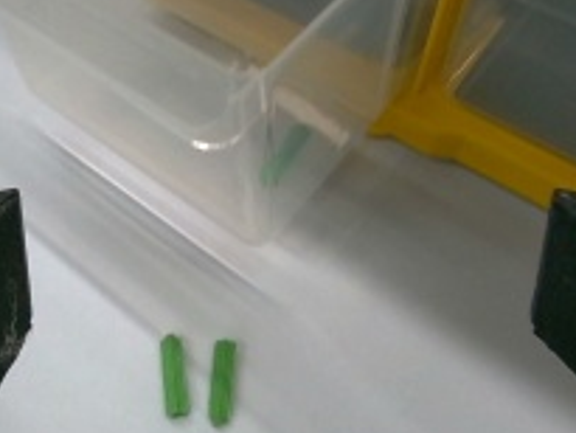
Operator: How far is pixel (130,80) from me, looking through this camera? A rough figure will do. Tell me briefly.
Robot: In this image, the depth of pixel (130,80) is roughly 0.13 meters.
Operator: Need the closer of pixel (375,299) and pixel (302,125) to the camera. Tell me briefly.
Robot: Of pixel (375,299) and pixel (302,125), the camera is closer to pixel (302,125).
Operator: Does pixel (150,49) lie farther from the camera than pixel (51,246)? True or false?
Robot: false
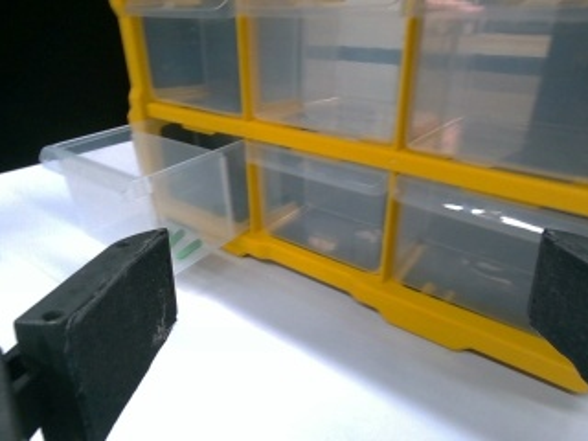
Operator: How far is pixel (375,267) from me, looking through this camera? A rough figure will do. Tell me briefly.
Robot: In this image, the depth of pixel (375,267) is roughly 0.28 meters.
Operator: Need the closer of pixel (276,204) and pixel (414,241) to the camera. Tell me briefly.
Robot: Of pixel (276,204) and pixel (414,241), the camera is closer to pixel (414,241).
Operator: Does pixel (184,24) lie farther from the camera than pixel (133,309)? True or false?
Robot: true
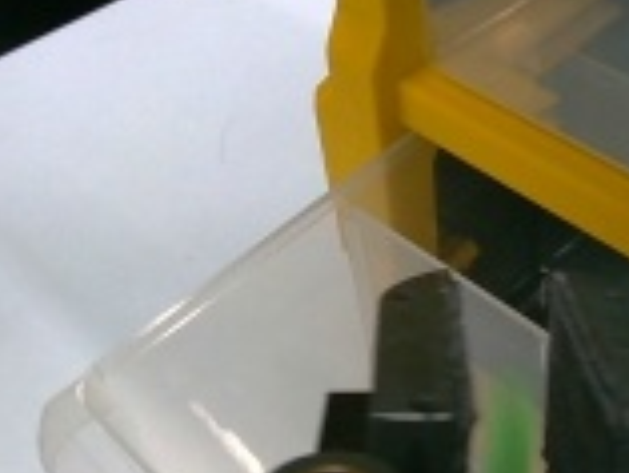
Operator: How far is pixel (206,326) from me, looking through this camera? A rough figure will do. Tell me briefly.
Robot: In this image, the depth of pixel (206,326) is roughly 0.17 meters.
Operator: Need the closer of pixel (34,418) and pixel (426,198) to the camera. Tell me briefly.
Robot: Of pixel (34,418) and pixel (426,198), the camera is closer to pixel (426,198).
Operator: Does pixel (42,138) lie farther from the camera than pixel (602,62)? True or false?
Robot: true
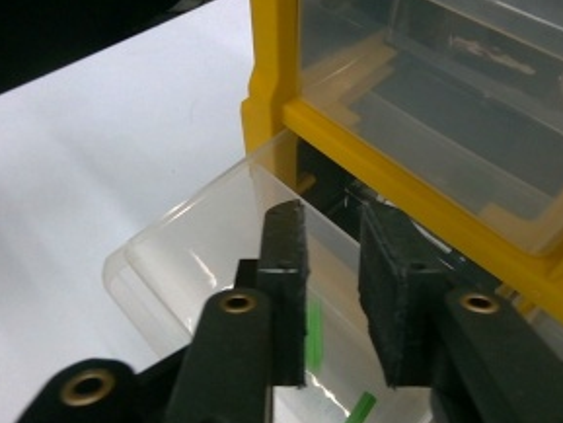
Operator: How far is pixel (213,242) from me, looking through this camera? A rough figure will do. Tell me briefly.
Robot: In this image, the depth of pixel (213,242) is roughly 0.19 meters.
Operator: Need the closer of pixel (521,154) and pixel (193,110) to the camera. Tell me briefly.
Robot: Of pixel (521,154) and pixel (193,110), the camera is closer to pixel (521,154).
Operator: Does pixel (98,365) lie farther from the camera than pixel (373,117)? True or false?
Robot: false
